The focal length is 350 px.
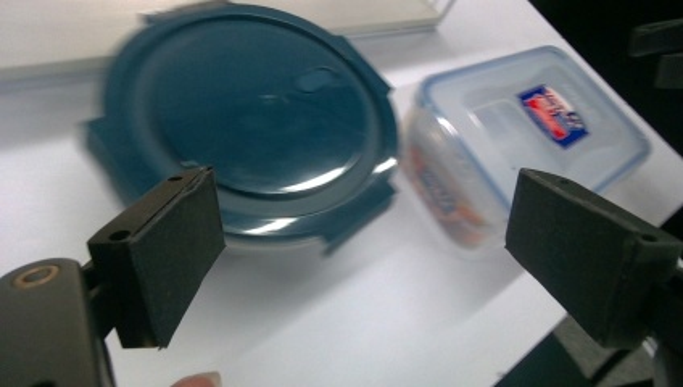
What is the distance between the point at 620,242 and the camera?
0.069m

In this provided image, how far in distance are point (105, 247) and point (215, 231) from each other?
34mm

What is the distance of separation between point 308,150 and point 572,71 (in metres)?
0.263

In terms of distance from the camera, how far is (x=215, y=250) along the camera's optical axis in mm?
97

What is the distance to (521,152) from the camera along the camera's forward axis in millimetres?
222

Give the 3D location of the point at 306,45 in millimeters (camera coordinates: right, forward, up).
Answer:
(-20, 204, 87)

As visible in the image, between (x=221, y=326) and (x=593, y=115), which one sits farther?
(x=593, y=115)

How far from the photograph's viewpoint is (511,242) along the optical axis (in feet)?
0.326

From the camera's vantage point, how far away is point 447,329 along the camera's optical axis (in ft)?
0.745

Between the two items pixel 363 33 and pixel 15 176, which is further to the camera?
pixel 363 33

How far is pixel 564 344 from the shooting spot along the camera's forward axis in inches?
9.93

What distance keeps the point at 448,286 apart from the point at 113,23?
29.1 cm

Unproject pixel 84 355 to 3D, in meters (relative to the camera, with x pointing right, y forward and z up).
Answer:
(-0.035, 0.048, -0.022)

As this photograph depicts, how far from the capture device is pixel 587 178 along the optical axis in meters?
0.233

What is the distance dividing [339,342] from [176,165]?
0.131 m

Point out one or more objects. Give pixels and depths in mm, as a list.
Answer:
- dark blue lid (248, 104): 172 mm
- red-and-blue label (554, 115): 252 mm

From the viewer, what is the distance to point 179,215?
0.263 feet

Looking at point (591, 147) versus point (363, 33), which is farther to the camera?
point (363, 33)
